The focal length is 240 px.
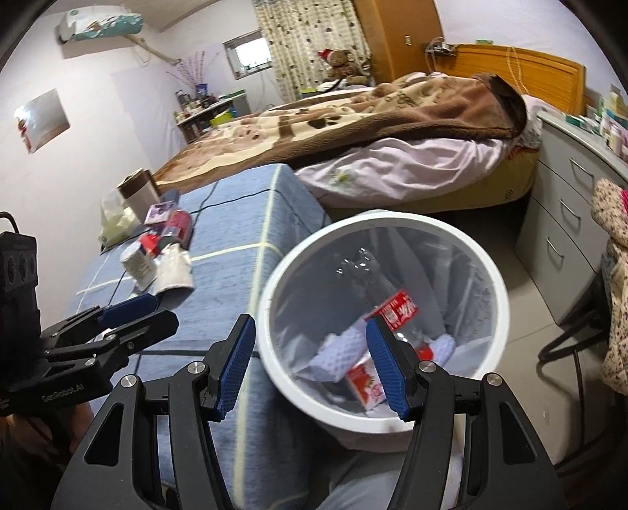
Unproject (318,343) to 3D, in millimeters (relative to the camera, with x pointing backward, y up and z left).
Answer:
(-286, -102, -14)

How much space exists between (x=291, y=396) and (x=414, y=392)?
12.3 cm

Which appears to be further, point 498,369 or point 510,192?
point 510,192

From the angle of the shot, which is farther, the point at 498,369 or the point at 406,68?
the point at 406,68

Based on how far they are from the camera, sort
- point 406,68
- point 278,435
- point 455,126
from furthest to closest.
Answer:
point 406,68 > point 455,126 > point 278,435

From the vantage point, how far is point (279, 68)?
77.02 inches

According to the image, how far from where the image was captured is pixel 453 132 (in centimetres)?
51.9

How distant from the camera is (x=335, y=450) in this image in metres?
0.201

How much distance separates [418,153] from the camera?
0.534 metres

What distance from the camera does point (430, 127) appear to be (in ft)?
1.765

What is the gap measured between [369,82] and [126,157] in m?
2.372

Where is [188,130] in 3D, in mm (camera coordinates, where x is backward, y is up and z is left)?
(-2146, 1430, 1303)

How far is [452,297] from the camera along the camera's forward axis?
0.858 ft

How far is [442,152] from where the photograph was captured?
1.712 ft

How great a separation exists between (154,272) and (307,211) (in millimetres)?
333

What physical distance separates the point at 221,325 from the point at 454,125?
740mm

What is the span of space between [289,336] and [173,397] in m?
0.189

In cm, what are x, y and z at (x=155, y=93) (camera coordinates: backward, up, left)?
(-163.6, 168.7, 153.1)

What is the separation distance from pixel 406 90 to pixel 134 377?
3.579 feet

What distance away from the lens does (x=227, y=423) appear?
0.161m

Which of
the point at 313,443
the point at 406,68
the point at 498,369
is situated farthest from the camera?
the point at 406,68

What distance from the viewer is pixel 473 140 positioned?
0.500m

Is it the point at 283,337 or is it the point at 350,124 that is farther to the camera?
the point at 350,124
